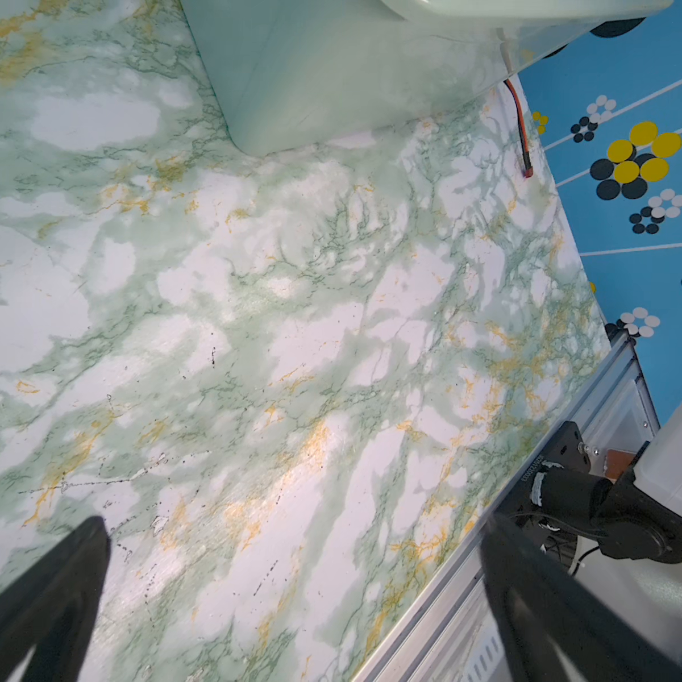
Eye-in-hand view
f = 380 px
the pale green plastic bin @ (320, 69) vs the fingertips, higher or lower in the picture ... higher
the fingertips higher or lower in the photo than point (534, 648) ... higher
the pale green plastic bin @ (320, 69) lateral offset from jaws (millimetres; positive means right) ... 19
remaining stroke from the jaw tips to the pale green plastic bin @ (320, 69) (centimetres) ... 19
